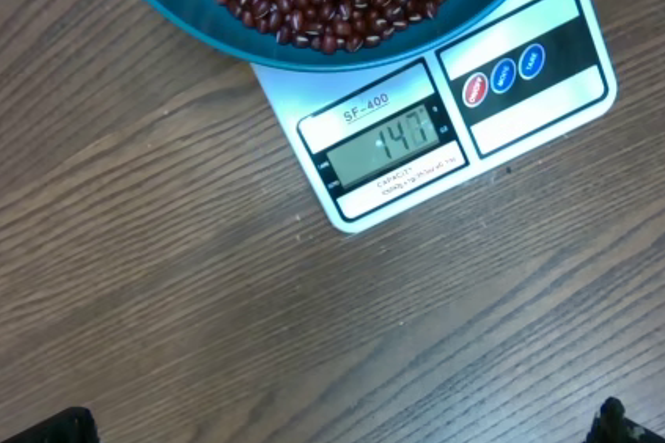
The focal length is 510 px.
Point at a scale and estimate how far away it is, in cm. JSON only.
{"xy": [403, 128], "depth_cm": 24.7}
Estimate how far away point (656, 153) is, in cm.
26.3
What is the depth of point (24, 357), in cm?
29.4
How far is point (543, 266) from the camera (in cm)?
27.5
